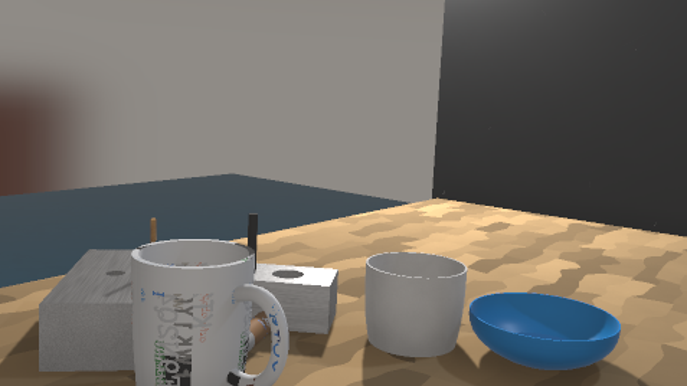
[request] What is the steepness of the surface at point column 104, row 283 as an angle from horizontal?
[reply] 1°
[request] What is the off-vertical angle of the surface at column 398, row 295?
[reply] 1°
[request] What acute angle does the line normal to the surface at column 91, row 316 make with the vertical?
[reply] 90°
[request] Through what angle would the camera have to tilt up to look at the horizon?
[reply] 9°
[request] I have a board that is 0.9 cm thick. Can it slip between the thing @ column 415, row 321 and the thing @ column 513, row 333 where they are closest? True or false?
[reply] False
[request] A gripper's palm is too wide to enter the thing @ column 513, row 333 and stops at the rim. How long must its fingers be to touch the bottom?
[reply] 2.9 cm
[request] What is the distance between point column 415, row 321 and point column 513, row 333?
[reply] 7.6 cm
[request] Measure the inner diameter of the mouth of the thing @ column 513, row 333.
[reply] 11.3 cm
